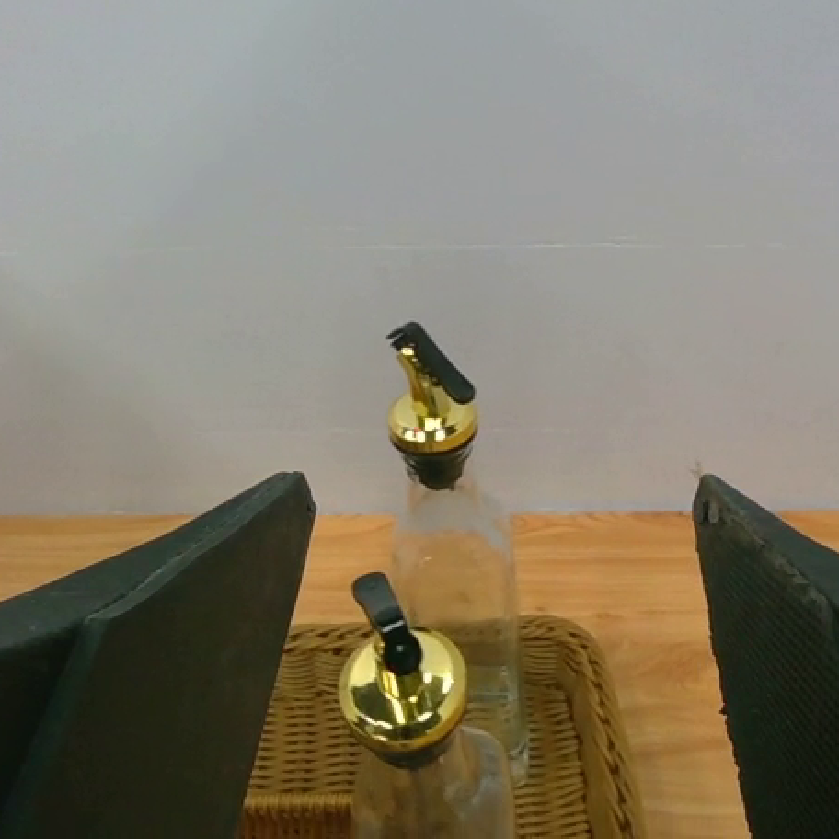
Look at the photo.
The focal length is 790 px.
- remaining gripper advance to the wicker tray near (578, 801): 1.2 in
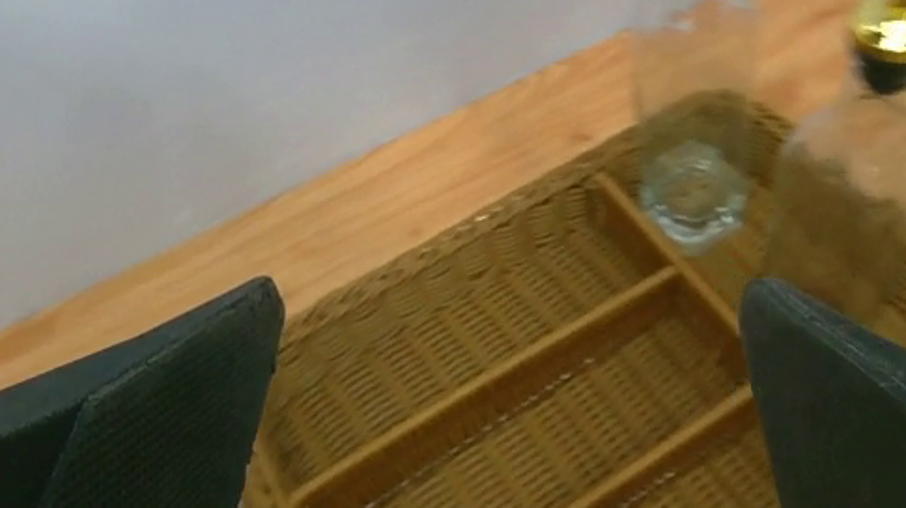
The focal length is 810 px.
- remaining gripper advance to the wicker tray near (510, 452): 4.0 in
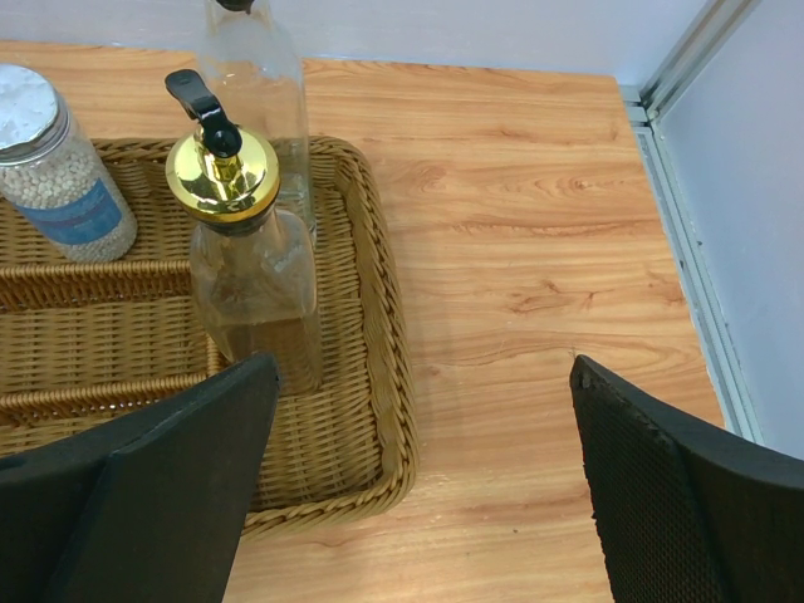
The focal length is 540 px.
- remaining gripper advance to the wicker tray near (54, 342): 5.7 in
